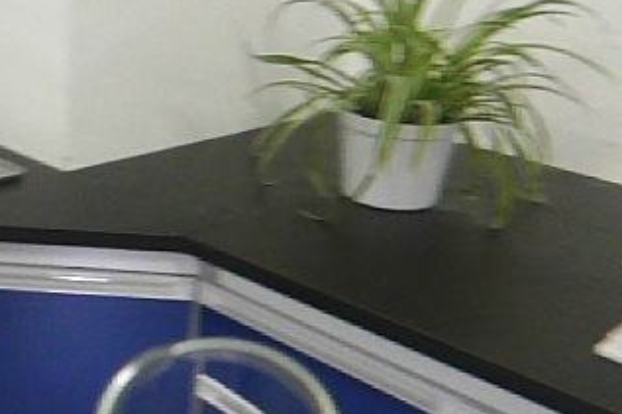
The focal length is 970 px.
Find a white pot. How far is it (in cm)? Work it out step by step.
Position in the image: (409, 181)
Edge pixels: (341, 158), (446, 170)
Size in the image = √((446 − 341)² + (170 − 158)²) = 106 px
True size ≈ 14.6 cm
Distance = focal length × true size ÷ size in the image = 970 × 14.6 ÷ 106 = 133.6 cm
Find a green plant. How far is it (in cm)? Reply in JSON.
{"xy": [401, 63], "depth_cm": 132.0}
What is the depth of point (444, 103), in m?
1.290
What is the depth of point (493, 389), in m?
0.983
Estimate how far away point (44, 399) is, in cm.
134.2
